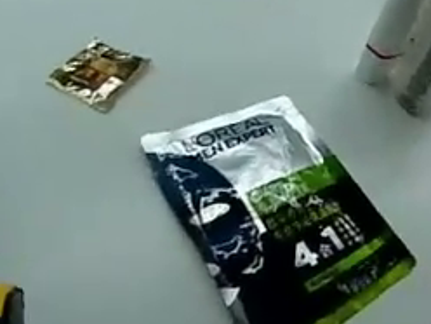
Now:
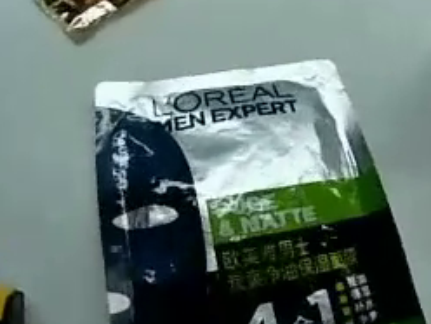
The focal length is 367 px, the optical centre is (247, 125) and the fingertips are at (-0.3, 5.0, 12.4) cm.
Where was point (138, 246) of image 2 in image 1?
[211, 231]
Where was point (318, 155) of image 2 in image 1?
[296, 154]
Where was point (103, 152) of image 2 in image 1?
[164, 181]
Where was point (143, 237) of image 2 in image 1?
[212, 225]
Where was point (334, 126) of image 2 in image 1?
[300, 136]
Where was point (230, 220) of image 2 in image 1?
[264, 201]
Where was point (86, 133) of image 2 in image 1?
[143, 172]
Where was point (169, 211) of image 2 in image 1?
[223, 206]
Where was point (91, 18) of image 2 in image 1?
[107, 92]
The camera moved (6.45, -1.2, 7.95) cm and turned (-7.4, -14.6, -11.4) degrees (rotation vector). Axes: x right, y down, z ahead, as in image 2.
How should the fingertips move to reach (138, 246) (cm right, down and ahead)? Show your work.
Match in image 1: (211, 231)
Lens distortion: large, but it mostly cancels out here
Corrected for the turn = (211, 231) rotated by (7.4, 14.6, 11.4) degrees = (289, 182)
Disparity in x = 289 - 138 = 151 px
Pixels from centre = 289 - 247 = 42 px
Depth = (focal length * move right - pixels from centre * move ahead) / disparity = (367 * 6.45 - 42 * 7.95) / 151 = (2367.15 - 333.9) / 151 = 2033.25 / 151 = 13.5 cm
Right of the camera: about -4.3 cm
Down from the camera: about 4.8 cm
From the fingertips = (right, down, depth) - fingertips = (-4.3, 4.8, 13.5) - (-0.3, 5.0, 12.4) = (-4.0, -0.2, 1.1) cm
Between the fingers? maybe
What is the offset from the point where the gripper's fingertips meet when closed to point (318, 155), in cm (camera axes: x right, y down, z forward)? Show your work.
Match in image 1: (296, 154)
Lens distortion: small
Corrected for the turn = (296, 154) rotated by (7.4, 14.6, 11.4) degrees = (393, 126)
Disparity in x = 393 - 318 = 75 px
Pixels from centre = 393 - 247 = 146 px
Depth = (focal length * move right - pixels from centre * move ahead) / disparity = (367 * 6.45 - 146 * 7.95) / 75 = (2367.15 - 1160.7) / 75 = 1206.45 / 75 = 16.1 cm
Right of the camera = (x - centre x) * depth / focal length = (318 - 247) * 16.1 / 367 = 3.1 cm
Down from the camera = (y - centre y) * depth / focal length = (155 - 125) * 16.1 / 367 = 1.3 cm
From the fingertips = (right, down, depth) - fingertips = (3.1, 1.3, 16.1) - (-0.3, 5.0, 12.4) = (3.4, -3.7, 3.7) cm
Between the fingers? no
